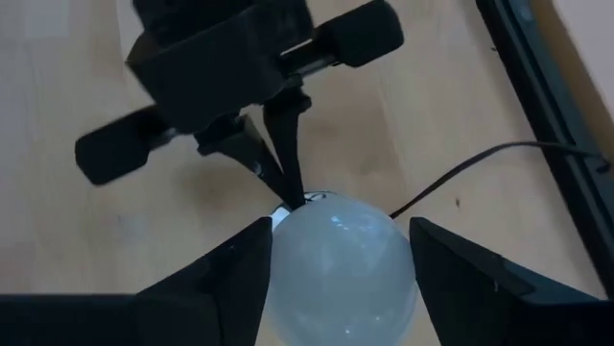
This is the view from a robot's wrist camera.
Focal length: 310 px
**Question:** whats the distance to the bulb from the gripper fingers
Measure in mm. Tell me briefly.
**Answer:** 22 mm.

